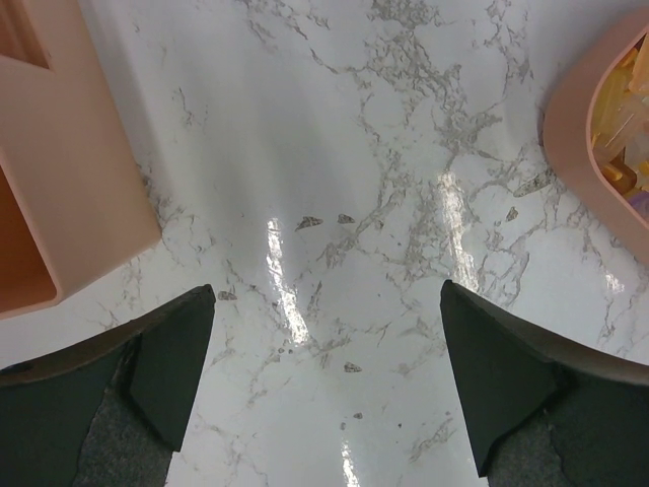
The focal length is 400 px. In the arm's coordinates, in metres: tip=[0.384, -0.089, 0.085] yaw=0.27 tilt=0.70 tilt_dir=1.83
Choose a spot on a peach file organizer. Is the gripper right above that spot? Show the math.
Peach file organizer: at (77, 215)
Spot straight below the gripper: (326, 254)
Error right in the image ≈ -0.092 m
Error up in the image ≈ 0.030 m
Image right, in the arm's axes = (cos(yaw), sin(yaw)) = (cos(0.27), sin(0.27)) = (0.964, 0.267)
Image up, in the arm's axes = (-sin(yaw), cos(yaw)) = (-0.267, 0.964)
Move = error right × image right + error up × image up = -0.092 × (0.964, 0.267) + 0.030 × (-0.267, 0.964) = (-0.097, 0.004) m
Target = tip + move = (0.384, -0.089) + (-0.097, 0.004) = (0.287, -0.085) m
Length of the move = √((-0.097)² + 0.004²) = 0.097 m
Lined up (within 0.02 m)? 0.097 ≥ 0.02, so no
